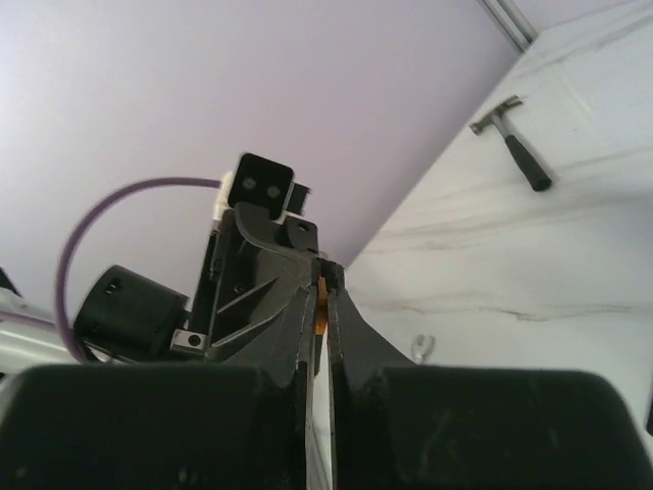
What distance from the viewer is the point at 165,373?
3.3cm

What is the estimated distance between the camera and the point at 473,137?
643mm

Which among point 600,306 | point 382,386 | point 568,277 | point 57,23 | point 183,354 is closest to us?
point 382,386

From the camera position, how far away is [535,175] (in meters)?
0.446

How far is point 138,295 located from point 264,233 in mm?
108

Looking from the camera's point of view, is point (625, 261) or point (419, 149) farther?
point (419, 149)

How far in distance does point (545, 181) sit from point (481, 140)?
20.6 centimetres

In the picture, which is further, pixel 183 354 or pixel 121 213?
pixel 121 213

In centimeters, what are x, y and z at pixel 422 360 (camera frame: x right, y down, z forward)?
(10.2, 12.3, 43.6)

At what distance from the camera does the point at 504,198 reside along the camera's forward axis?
48.9 centimetres

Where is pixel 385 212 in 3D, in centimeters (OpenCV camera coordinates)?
(10.5, -6.6, 76.1)

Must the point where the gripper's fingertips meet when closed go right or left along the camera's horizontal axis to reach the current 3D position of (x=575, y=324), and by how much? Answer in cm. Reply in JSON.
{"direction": "right", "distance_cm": 20.5}

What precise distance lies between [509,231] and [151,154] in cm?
54.5

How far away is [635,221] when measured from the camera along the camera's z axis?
333mm

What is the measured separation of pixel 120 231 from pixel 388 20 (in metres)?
0.567

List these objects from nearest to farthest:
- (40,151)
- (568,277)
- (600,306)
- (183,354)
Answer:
(183,354)
(600,306)
(568,277)
(40,151)

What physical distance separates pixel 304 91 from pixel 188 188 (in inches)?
9.97

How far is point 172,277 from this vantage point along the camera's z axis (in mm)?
740

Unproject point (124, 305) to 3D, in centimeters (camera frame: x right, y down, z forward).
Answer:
(-13.1, 3.7, 25.5)

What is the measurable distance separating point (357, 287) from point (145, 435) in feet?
2.097

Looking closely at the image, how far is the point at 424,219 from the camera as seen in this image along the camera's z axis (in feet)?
2.012

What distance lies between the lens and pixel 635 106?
0.407 meters

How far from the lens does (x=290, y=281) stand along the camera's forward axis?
159 mm

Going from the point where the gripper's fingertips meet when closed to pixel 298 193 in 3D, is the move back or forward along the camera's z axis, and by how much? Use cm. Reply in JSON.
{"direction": "forward", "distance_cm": 13.9}

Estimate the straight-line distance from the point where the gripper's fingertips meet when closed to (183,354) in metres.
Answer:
0.088

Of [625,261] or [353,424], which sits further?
[625,261]

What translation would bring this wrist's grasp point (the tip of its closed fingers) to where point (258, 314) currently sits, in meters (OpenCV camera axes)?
(-0.027, 0.013, 0.034)
